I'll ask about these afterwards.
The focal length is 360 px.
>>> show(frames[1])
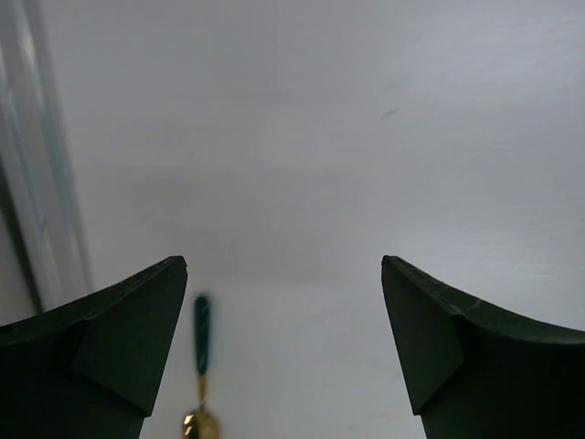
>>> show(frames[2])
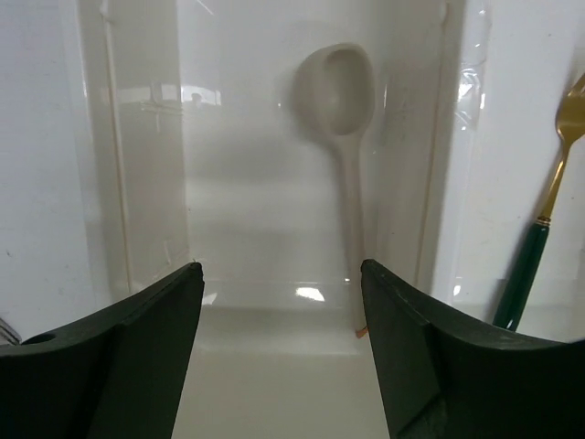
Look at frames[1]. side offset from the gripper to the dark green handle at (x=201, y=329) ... Left 80 millimetres
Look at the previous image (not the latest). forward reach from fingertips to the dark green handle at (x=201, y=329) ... 51 millimetres
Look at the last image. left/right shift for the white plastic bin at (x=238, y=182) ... Left 29 millimetres
